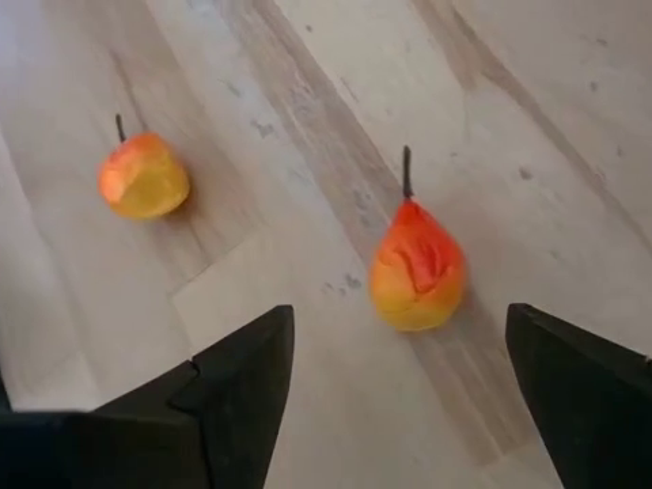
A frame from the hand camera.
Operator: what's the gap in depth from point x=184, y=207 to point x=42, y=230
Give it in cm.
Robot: approx. 2.7 centimetres
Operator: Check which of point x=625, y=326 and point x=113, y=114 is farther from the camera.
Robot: point x=113, y=114
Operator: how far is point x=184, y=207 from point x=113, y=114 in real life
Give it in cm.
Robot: approx. 5.9 centimetres
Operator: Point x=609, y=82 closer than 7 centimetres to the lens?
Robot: no
